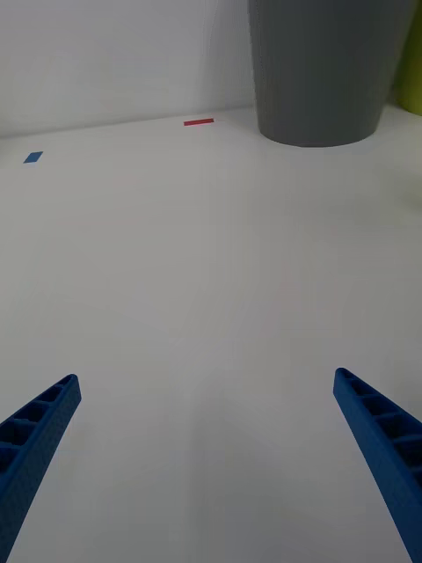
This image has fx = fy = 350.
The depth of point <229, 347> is 20 centimeters.
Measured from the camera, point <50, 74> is 51 centimeters away.
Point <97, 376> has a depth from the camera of 20 centimeters.
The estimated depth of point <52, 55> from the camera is 49 centimeters.
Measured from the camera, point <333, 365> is 19 centimeters away.
